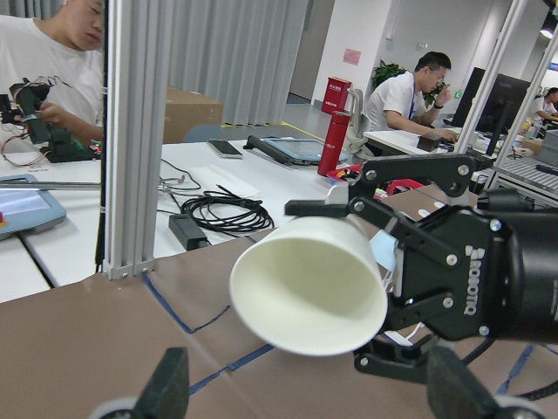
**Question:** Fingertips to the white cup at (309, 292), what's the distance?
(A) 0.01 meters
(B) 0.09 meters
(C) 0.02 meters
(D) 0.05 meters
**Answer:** B

